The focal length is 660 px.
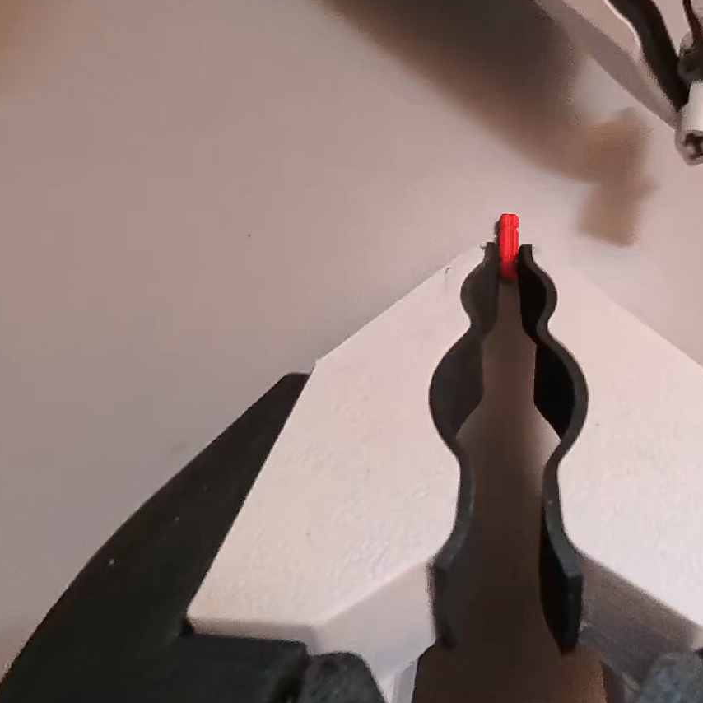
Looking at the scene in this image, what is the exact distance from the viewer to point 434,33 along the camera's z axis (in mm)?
164

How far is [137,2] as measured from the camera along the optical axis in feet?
0.546

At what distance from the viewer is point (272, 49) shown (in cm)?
16.4

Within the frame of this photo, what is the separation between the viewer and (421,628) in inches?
2.94

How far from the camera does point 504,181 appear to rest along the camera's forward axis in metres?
0.155

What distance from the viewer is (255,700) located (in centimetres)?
6.3

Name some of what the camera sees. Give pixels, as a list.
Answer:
- small red pin [509,236]

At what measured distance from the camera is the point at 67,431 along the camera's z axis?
5.78 inches
